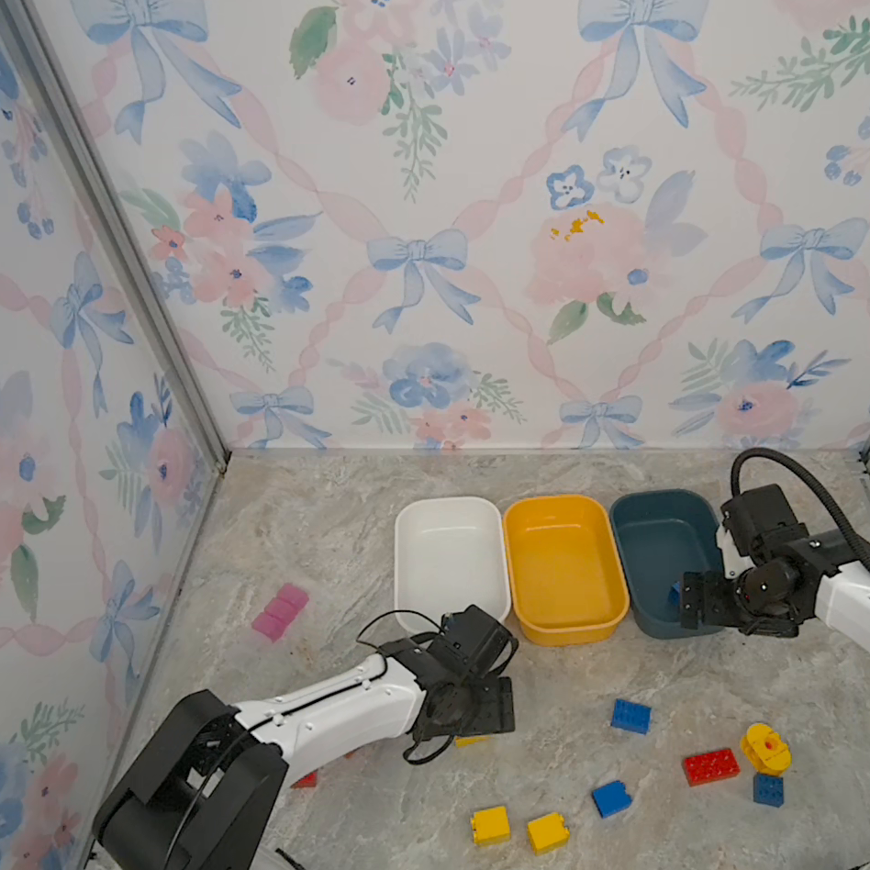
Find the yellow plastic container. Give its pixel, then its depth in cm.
(570, 589), 103.8 cm
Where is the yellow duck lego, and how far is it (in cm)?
(762, 745), 87.2 cm
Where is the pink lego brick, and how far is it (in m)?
(290, 601), 1.021 m
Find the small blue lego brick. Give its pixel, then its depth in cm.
(769, 789), 84.6 cm
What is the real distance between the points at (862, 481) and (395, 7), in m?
1.020
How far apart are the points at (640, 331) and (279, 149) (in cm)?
56.8
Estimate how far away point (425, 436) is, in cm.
124.2
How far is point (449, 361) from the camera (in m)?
1.124
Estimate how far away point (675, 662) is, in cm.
98.1
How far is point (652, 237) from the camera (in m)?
0.962
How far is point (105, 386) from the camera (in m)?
0.924
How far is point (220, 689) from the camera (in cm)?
94.7
